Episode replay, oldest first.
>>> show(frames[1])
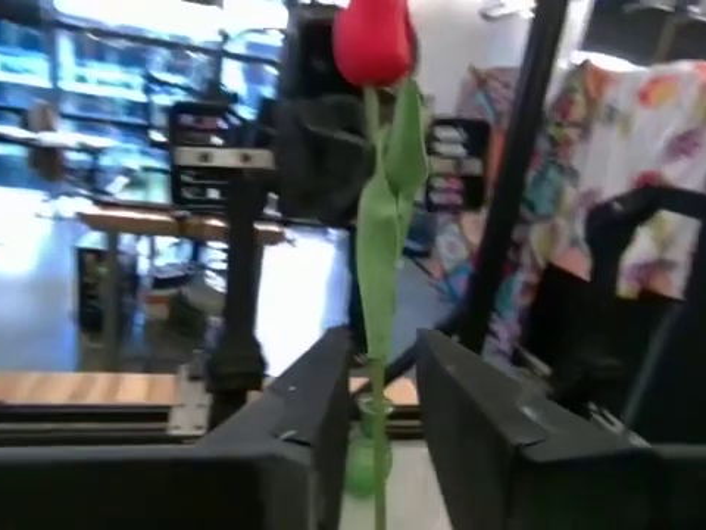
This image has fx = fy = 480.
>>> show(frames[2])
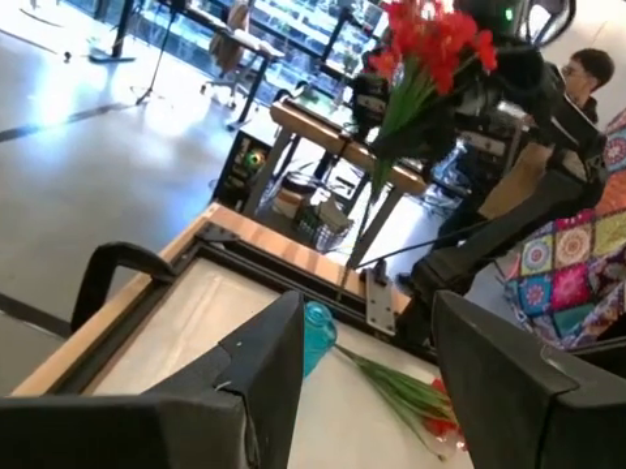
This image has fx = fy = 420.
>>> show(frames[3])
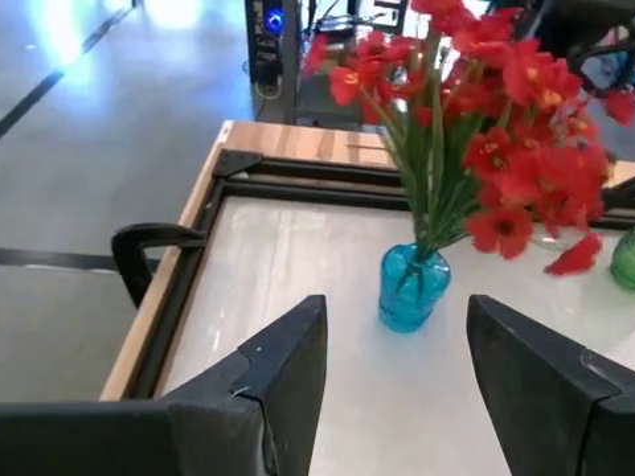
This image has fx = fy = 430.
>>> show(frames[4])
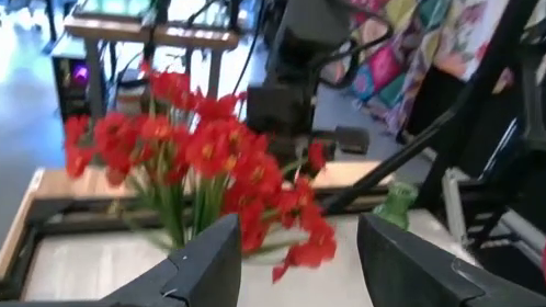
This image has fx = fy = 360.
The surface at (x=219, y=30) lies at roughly 1.81 metres from the camera.
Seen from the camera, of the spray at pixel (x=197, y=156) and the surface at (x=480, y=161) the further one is the surface at (x=480, y=161).
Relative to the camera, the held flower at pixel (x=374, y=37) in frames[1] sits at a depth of 0.19 metres.
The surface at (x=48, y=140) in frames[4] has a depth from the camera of 2.22 metres.
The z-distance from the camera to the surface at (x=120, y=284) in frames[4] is 0.48 metres.
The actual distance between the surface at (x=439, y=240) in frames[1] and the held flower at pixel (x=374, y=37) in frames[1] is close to 3.73 metres.
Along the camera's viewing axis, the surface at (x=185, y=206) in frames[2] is 2.53 metres out.
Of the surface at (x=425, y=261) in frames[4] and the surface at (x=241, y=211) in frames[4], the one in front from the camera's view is the surface at (x=425, y=261) in frames[4].
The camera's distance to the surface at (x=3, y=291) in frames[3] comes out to 1.51 metres.
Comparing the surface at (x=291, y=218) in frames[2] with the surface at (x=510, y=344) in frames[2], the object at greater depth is the surface at (x=291, y=218) in frames[2].
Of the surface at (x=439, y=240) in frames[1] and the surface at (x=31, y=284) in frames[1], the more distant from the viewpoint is the surface at (x=439, y=240) in frames[1].
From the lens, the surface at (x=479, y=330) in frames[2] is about 0.08 metres away.
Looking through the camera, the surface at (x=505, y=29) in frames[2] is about 0.39 metres away.
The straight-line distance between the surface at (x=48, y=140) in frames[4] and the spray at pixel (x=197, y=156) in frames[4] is 2.40 metres.
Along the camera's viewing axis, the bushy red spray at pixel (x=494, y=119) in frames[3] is 0.24 metres out.
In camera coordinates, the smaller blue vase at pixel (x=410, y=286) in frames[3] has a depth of 0.39 metres.
